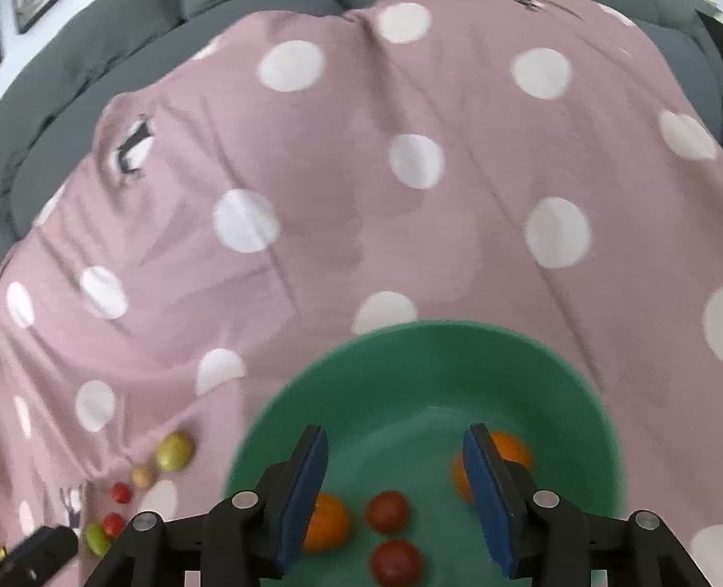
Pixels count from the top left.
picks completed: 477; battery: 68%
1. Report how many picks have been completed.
477 picks have been completed.
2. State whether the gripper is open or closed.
Open
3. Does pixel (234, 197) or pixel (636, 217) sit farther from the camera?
pixel (234, 197)
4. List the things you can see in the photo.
I can see a green bowl holding orange and reddish-brown round objects, small red, green and yellowish round objects, a pink cloth with white dots, a grey sofa and a black gripper.
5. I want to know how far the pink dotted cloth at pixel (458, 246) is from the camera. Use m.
0.36
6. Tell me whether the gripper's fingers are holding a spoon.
No, the gripper's fingers aren't holding a spoon.
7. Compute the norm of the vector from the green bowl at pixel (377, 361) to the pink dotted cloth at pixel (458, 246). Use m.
0.18
